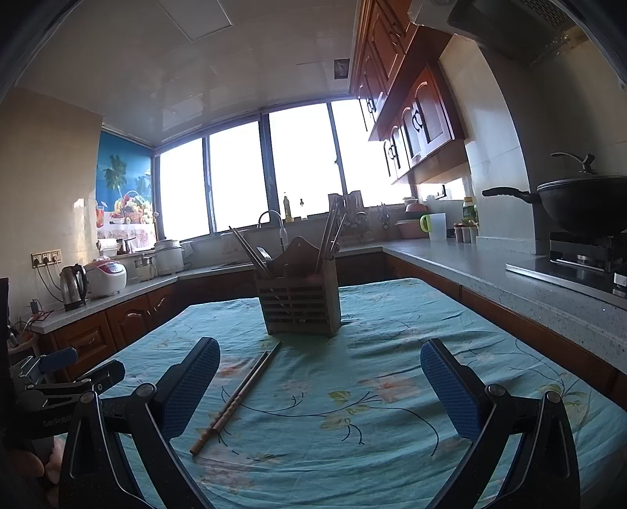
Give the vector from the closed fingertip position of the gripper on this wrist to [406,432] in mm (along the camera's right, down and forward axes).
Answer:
(79, 114, 43)

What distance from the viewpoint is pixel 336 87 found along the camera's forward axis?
1798mm

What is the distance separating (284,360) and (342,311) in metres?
0.220

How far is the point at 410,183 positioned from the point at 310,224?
0.996m

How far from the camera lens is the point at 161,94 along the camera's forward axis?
1.264m

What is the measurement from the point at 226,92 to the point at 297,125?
0.776 m

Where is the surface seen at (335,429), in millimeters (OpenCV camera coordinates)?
(17, 157, 198)

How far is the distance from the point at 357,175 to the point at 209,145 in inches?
61.76

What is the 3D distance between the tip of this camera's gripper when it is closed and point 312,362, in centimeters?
23.6

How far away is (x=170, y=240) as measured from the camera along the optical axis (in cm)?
179.8

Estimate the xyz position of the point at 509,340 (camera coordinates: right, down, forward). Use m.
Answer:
(0.283, 0.107, 0.263)

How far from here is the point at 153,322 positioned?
47.47 inches

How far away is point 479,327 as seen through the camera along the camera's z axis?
32.8cm

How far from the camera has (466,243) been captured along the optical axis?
0.979m

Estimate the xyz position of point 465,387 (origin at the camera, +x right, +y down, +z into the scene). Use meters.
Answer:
(0.050, 0.041, 0.064)

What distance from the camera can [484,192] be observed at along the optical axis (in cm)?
55.1

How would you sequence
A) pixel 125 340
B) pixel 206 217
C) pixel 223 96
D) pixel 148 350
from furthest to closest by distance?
pixel 206 217 → pixel 223 96 → pixel 125 340 → pixel 148 350

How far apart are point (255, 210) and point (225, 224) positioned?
0.344 meters

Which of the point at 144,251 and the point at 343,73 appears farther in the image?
the point at 144,251

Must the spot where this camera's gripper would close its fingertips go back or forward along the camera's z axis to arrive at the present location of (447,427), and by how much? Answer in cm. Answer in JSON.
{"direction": "forward", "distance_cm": 3.2}

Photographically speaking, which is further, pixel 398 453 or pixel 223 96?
pixel 223 96

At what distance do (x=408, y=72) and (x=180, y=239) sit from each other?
2.449 metres

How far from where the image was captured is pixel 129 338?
96.8 centimetres

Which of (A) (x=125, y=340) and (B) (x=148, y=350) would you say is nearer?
(B) (x=148, y=350)

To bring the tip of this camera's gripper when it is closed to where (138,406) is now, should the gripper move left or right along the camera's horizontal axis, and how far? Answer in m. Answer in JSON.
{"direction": "left", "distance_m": 0.057}

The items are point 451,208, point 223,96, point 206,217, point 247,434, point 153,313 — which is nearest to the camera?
point 247,434

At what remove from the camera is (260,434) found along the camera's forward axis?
0.198m
